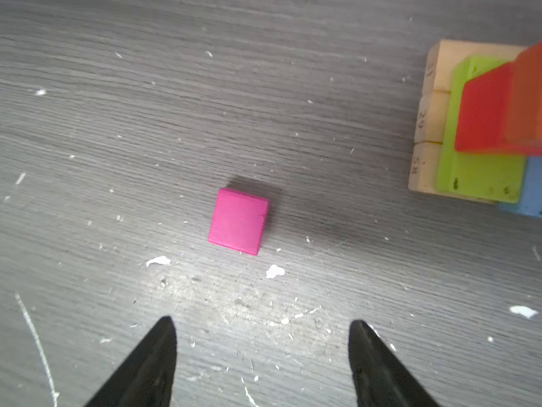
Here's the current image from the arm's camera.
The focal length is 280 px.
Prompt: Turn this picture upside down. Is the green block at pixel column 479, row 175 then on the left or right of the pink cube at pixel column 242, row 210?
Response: left

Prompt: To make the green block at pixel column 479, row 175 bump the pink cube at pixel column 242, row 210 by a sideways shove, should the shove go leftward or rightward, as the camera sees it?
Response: leftward

